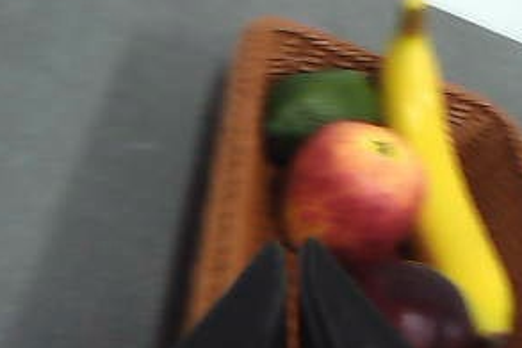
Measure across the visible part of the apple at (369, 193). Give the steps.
Actual span ≈ 6.6 cm
Endpoints: (287, 173), (419, 206)
Span in the image = √((419 − 287)² + (206 − 173)²) = 136 px
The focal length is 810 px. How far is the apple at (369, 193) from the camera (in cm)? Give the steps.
Depth = focal length × actual span / span in the image = 810 × 6.6 / 136 = 39.3 cm
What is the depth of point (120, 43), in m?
0.516
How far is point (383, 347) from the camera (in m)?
0.089
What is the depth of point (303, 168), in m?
0.398
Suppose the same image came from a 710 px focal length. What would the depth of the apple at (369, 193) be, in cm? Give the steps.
Depth = focal length × actual span / span in the image = 710 × 6.6 / 136 = 34.5 cm
